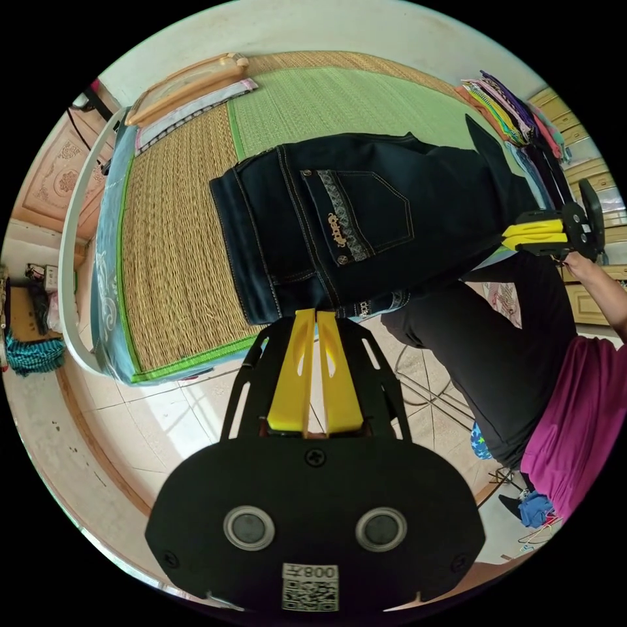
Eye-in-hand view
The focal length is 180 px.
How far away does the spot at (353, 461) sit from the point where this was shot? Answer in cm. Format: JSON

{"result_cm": 4.6}

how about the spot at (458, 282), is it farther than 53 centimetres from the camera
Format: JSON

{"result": false}

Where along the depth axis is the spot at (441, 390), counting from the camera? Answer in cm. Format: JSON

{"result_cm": 101.5}

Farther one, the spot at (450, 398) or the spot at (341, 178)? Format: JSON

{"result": "spot at (450, 398)"}

